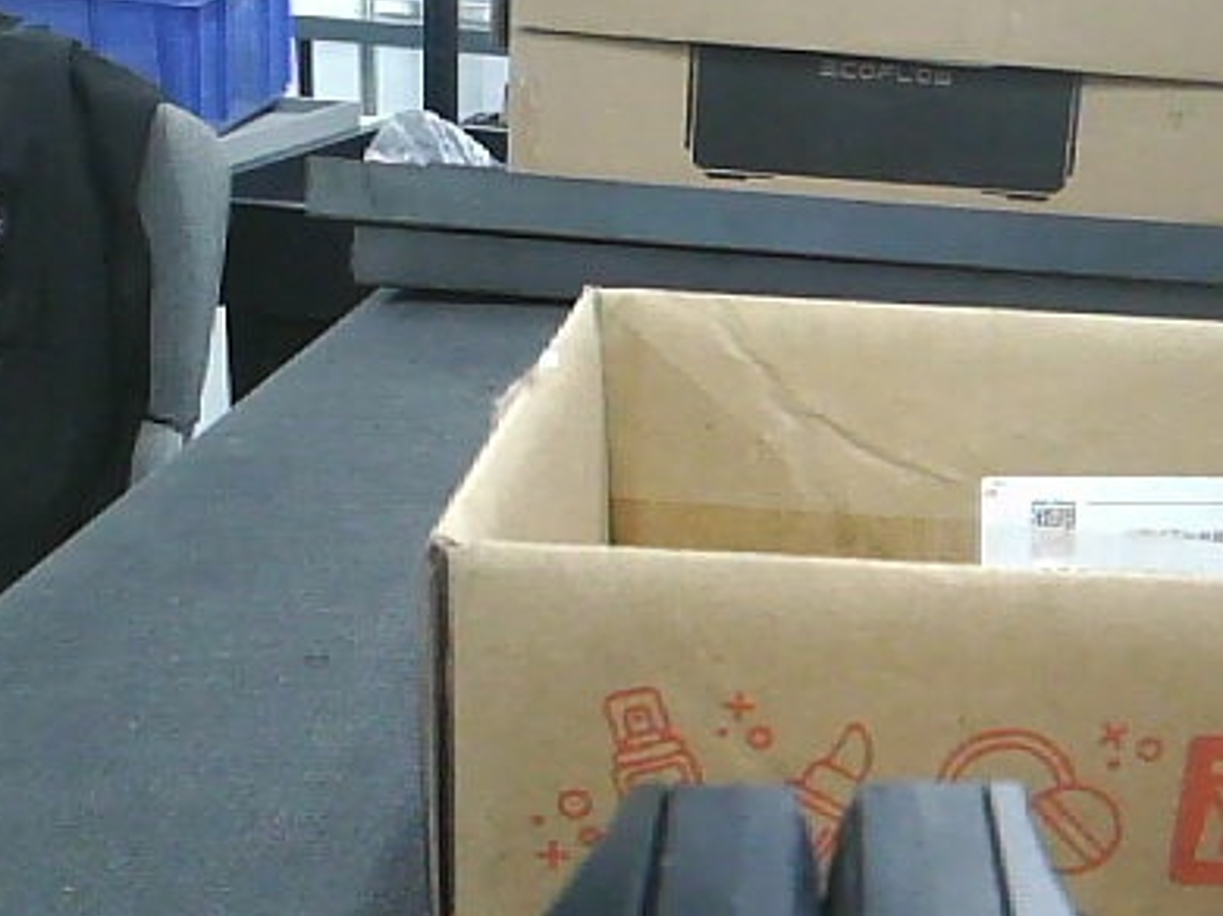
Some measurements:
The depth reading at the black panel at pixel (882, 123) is 0.973 meters.
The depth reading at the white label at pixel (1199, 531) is 0.357 meters.
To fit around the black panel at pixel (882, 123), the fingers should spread 0.073 meters.
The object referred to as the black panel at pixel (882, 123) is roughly 0.241 meters long.
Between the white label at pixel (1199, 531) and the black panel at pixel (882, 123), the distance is 0.656 meters.
